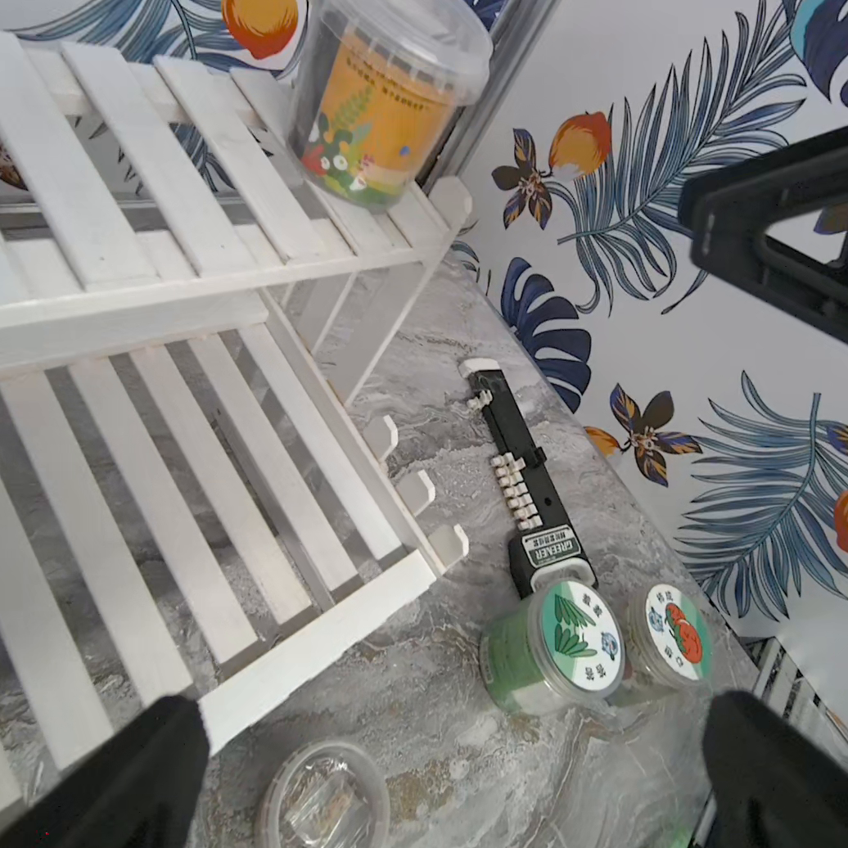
- Would the gripper still be short of the container at pixel (394, 63) after advancing 23 cm in the direction it points? Write 1 for yes and 0 for no.
- 0
- How far does the arm still need to advance before the fingertips are even with the green-lidded jar at pixel (552, 656)? A rough figure will do.
- 22 cm
- Tell me the up/down offset of the container at pixel (394, 63) relative to the end effector's line of sight in the wrist image. A rough figure will do.
- 10 cm up
- gripper to the green-lidded jar at pixel (552, 656): go left or go right?
- right
- In the photo, does the container at pixel (394, 63) appear to the left of the hand? Write 1 for yes and 0 for no.
- 1
